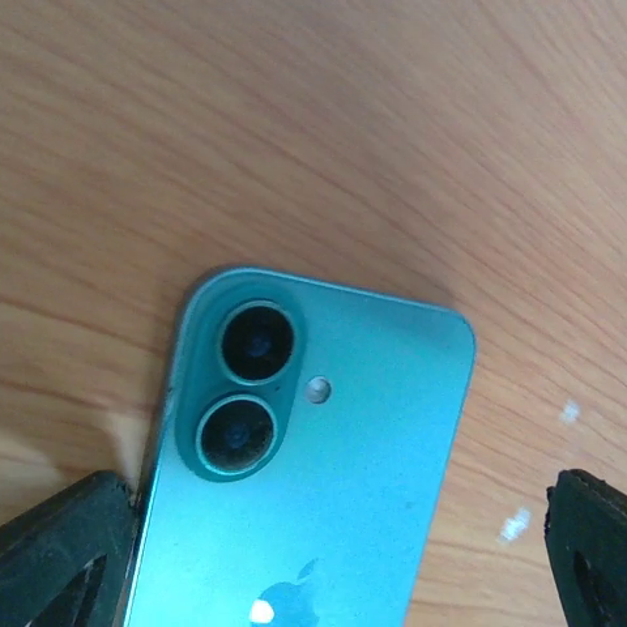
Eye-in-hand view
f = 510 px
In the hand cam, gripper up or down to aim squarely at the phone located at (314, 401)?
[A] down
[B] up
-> [B]
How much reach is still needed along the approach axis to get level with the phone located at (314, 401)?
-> 17 millimetres
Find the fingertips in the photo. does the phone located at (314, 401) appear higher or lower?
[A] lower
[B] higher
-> [B]
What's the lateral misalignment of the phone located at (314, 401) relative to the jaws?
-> 5 millimetres to the left
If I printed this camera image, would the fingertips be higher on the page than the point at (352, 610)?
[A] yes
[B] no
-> [A]
